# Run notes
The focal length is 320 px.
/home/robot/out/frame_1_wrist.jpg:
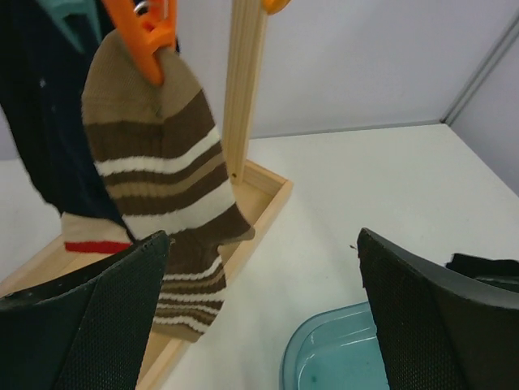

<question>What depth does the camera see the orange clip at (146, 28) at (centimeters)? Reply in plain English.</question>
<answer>The camera is 14.5 cm from the orange clip at (146, 28).</answer>
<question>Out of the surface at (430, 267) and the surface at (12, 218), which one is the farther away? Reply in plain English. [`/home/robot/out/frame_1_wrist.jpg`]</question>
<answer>That's the surface at (12, 218).</answer>
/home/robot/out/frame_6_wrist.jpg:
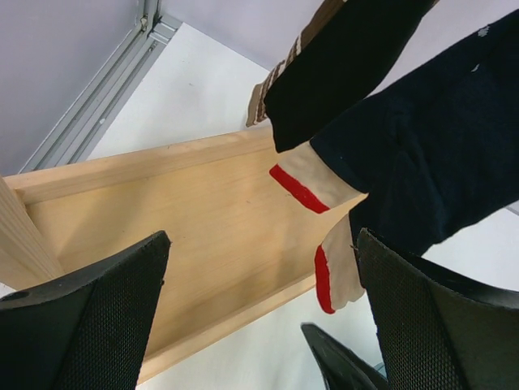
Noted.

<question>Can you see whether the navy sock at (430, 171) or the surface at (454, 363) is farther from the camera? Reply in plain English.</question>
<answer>Farther: the navy sock at (430, 171)</answer>
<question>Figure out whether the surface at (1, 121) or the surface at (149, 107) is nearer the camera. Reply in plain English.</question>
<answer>That would be the surface at (1, 121).</answer>
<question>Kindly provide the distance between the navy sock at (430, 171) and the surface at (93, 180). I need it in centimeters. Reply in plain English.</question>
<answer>Straight line: 35.0 cm.</answer>
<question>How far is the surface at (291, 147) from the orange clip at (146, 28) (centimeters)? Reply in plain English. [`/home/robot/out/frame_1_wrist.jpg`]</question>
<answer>Looks like 60.3 cm.</answer>
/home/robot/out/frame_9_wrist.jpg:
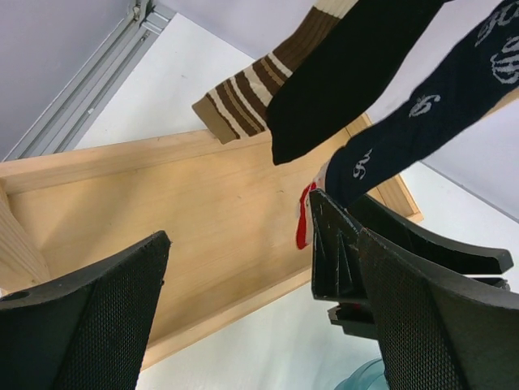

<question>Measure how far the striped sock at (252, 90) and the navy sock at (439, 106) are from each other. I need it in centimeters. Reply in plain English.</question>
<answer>About 20.9 cm apart.</answer>
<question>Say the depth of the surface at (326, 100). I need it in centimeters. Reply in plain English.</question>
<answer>27.5 cm.</answer>
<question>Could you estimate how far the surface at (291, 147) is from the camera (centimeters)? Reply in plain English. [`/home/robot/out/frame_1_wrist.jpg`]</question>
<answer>It's 73.5 cm away.</answer>
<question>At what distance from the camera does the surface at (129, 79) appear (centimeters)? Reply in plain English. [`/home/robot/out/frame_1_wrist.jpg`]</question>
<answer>Close to 16.0 cm.</answer>
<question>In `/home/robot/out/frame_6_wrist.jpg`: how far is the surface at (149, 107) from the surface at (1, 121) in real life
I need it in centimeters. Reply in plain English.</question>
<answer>About 18.5 cm, straight-line.</answer>
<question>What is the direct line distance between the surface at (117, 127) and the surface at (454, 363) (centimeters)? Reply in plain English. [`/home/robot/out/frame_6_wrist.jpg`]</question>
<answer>Just about 46.2 cm.</answer>
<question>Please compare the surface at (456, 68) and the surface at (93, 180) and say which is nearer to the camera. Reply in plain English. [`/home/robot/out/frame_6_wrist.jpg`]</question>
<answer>The surface at (456, 68) is nearer the lens.</answer>
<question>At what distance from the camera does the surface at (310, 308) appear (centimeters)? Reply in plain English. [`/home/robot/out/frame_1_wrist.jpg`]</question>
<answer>49.8 cm or so.</answer>
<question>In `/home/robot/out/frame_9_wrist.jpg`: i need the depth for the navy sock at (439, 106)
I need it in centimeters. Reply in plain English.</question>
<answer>The depth is 17.7 cm.</answer>
